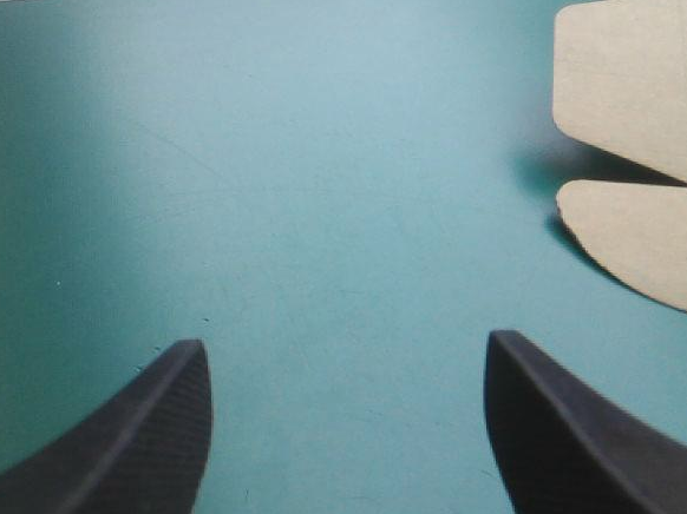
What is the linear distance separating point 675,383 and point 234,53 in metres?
0.42

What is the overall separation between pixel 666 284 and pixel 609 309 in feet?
0.13

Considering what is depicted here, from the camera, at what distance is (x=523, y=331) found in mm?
335

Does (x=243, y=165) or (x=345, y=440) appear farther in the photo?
(x=243, y=165)

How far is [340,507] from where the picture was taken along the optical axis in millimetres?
268

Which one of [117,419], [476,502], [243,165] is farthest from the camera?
[243,165]

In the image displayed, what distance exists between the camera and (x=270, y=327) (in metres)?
0.33

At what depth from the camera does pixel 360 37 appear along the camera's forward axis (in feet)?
1.78

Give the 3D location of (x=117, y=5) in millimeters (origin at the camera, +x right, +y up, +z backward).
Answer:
(-218, 244, -555)

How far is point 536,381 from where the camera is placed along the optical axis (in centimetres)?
9.5

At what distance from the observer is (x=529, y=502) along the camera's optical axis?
0.330 feet

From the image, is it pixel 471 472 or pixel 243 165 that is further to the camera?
pixel 243 165

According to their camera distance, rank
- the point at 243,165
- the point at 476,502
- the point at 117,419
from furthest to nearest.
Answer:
the point at 243,165, the point at 476,502, the point at 117,419

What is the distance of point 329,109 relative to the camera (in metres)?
0.47

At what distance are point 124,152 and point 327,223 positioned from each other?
158mm

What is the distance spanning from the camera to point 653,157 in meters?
0.38

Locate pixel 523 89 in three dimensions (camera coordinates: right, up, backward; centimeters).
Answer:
(15.6, 14.6, -50.1)

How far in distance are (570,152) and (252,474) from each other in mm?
330

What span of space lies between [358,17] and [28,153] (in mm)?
330

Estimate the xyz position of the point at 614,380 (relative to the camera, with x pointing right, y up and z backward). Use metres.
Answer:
(0.144, -0.065, -0.319)

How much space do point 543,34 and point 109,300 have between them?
0.47 m

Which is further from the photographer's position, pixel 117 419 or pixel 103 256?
pixel 103 256

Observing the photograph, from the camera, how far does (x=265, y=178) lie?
40.6 cm
